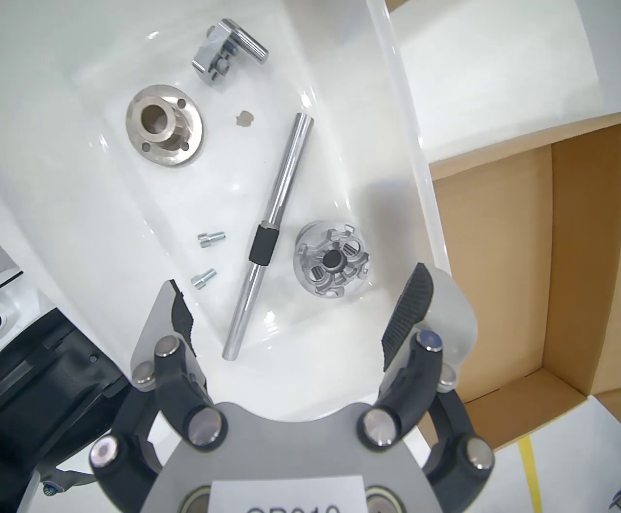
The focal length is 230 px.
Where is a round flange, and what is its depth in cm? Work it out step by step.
Location: (162, 120)
Edge pixels: (135, 96), (193, 154)
Size in the image = √((193 − 135)² + (154 − 96)²) = 82 px
Real size ≈ 6.1 cm
Depth = focal length × real size ÷ size in the image = 230 × 6.1 ÷ 82 = 17.1 cm
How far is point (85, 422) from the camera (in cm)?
53.7
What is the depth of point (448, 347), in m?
0.08
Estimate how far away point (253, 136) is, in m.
0.19
